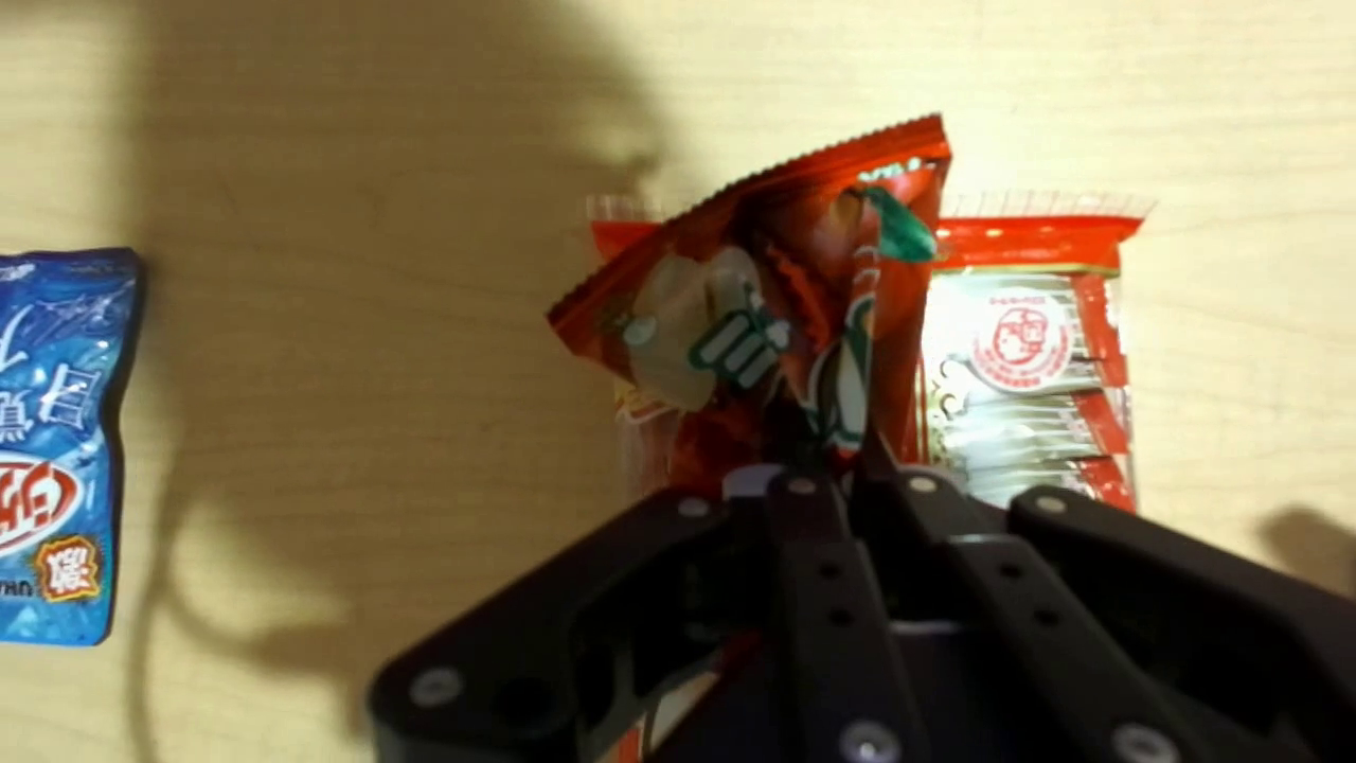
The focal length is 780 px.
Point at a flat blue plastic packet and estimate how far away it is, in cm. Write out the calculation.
Location: (56, 444)
Opposite edges: (72, 252), (72, 646)
Apparent size = 646 - 252 = 394 px
Actual size ≈ 12.1 cm
Depth = focal length × actual size / apparent size = 780 × 12.1 / 394 = 24.0 cm
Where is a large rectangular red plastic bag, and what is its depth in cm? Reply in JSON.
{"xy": [1021, 407], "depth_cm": 19.7}
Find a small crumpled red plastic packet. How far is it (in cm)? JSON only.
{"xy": [757, 297], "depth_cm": 15.2}
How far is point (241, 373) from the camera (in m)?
0.241
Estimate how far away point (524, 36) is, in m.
0.246
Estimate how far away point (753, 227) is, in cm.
15.5
